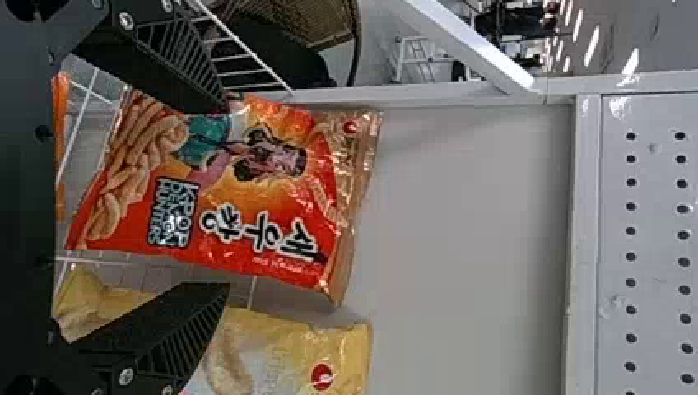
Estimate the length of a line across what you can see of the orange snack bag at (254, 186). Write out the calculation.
Actual span: about 20.2 cm
Endpoints: (105, 156), (356, 208)
Apparent span = sqrt((356 - 105)^2 + (208 - 156)^2) = 256 px
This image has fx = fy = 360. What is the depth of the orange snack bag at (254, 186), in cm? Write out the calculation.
Distance = focal length * actual span / apparent span = 360 * 20.2 / 256 = 28.4 cm
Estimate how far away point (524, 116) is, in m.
0.28
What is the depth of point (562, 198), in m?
0.26
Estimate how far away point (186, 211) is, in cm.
27.0
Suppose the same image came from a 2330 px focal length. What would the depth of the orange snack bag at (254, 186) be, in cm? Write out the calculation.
Distance = focal length * actual span / apparent span = 2330 * 20.2 / 256 = 183.9 cm
